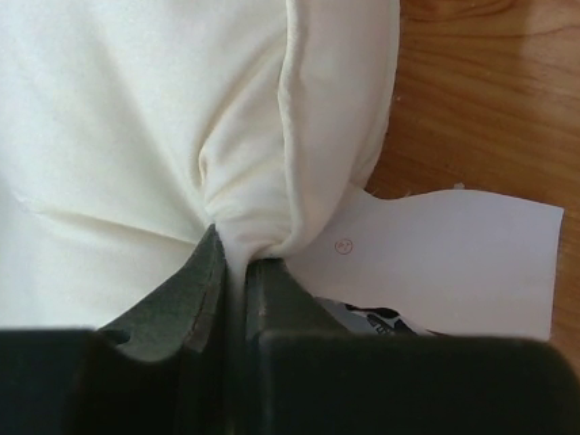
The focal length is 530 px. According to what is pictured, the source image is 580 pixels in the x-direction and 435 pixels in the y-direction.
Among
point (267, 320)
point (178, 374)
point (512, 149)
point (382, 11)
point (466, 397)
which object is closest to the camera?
point (466, 397)

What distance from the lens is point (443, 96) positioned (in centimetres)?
16.0

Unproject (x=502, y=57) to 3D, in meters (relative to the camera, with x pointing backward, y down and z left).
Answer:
(-0.145, -0.044, -0.059)

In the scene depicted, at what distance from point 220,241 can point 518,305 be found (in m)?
0.091

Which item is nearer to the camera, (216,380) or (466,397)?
(466,397)

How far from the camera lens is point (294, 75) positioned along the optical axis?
0.373ft

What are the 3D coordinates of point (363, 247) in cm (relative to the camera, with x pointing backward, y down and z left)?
(-16.5, 0.9, -2.3)

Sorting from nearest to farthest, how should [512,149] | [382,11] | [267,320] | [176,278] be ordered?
[267,320], [176,278], [382,11], [512,149]

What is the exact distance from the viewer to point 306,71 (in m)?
0.115

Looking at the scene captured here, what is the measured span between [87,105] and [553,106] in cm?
13.2

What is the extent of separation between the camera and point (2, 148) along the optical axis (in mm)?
193

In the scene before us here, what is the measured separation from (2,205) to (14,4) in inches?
3.28

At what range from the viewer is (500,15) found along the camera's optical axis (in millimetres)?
141

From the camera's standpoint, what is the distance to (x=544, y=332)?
0.531 feet

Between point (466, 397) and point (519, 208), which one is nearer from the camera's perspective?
point (466, 397)

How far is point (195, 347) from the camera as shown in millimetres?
70

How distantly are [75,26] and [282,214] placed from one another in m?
0.088

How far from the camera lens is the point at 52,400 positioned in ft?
0.103

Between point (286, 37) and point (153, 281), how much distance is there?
0.292 feet

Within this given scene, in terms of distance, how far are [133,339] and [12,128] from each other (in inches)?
5.62

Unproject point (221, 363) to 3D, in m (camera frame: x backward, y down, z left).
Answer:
(-0.095, 0.026, 0.012)

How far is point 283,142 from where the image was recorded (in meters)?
0.118

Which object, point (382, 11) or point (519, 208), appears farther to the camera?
point (519, 208)
